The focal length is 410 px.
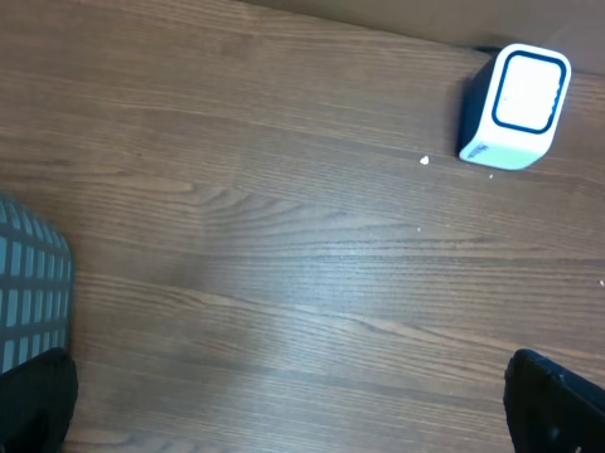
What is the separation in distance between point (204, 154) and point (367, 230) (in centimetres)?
21.7

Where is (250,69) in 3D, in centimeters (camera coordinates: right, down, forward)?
(-6.7, -19.9, 51.7)

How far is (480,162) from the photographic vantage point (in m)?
0.53

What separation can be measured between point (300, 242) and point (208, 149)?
15.9 centimetres

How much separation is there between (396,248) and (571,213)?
23.9cm

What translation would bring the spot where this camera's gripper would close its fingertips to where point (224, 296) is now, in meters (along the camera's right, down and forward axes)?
(-0.084, 0.046, 0.370)

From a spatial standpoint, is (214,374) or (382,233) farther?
(382,233)

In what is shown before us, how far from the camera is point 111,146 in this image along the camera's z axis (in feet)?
1.57

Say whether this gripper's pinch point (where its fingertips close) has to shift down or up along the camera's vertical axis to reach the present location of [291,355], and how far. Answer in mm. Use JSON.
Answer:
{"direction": "down", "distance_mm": 112}

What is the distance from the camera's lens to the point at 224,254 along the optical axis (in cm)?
47.3

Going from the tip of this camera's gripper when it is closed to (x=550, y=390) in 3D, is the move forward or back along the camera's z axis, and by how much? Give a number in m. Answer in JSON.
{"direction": "back", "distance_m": 0.017}

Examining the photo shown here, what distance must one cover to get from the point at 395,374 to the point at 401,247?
0.15 metres

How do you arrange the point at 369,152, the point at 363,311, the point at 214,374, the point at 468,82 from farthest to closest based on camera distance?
the point at 468,82, the point at 369,152, the point at 363,311, the point at 214,374

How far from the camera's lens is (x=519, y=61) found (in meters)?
0.47

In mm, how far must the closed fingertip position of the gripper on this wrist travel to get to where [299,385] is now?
392

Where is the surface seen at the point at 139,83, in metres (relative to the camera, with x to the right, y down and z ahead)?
(-0.202, -0.177, 0.496)

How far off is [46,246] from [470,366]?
1.537ft

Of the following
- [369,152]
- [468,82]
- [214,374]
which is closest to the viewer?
[214,374]

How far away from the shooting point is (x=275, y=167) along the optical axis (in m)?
0.50

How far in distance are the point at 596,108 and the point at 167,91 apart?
22.50 inches

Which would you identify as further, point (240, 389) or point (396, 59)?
point (396, 59)

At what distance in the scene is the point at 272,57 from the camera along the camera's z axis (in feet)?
1.72

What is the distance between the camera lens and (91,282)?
0.45m

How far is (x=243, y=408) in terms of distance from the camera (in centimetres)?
44.8

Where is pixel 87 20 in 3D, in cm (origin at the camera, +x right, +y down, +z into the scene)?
(-27.2, -26.1, 50.2)

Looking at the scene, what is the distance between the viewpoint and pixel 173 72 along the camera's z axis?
50.4cm

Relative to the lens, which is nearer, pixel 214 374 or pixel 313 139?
pixel 214 374
